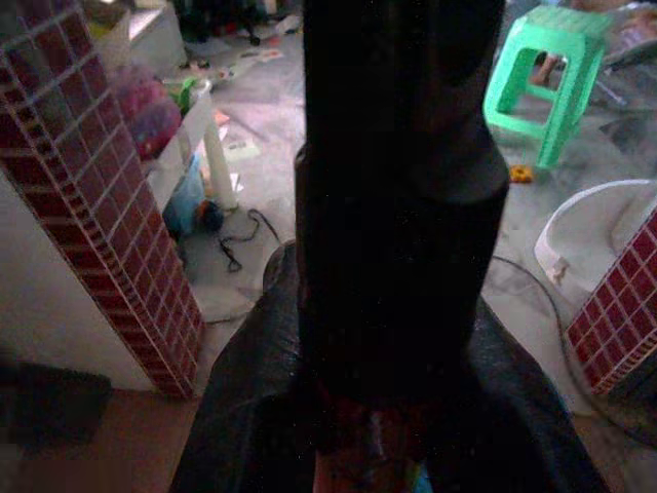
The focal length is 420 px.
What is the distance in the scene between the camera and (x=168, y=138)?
797 mm

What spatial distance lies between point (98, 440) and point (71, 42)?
685 mm

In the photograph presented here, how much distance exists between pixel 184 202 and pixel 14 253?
55.0cm

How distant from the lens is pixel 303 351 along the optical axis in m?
0.06

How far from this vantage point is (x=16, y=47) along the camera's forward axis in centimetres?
37.4

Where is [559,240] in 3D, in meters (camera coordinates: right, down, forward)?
(0.546, -0.008, 1.012)

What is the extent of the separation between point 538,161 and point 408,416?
1422 millimetres

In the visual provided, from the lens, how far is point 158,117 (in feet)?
2.52

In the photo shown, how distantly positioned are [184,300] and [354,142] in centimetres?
78.8

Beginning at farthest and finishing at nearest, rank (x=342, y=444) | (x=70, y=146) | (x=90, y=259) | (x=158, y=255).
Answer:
(x=158, y=255) > (x=90, y=259) > (x=70, y=146) > (x=342, y=444)

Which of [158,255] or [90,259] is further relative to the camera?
[158,255]

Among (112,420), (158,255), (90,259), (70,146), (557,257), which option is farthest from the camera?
(557,257)

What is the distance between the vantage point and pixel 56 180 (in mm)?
443

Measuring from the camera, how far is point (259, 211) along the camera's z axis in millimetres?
1203

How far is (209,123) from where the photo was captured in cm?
100.8

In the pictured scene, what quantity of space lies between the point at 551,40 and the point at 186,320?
117.6 cm

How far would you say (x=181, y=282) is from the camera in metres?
0.77

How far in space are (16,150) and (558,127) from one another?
129.7 centimetres

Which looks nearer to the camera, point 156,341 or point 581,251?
point 156,341

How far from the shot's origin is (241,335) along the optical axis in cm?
6.6

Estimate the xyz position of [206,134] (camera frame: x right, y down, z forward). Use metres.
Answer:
(-0.313, -0.271, 1.026)

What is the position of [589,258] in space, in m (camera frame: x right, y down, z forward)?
(0.609, 0.033, 0.996)
